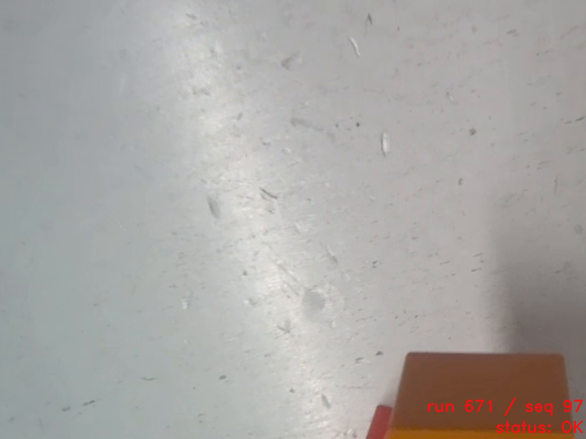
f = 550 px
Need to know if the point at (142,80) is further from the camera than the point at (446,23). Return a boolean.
true
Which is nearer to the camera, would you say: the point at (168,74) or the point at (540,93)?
point at (540,93)
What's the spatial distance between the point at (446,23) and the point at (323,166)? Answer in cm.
4.5
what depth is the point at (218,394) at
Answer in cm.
16.5
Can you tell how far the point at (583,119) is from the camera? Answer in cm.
11.9
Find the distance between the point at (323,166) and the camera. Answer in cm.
14.1
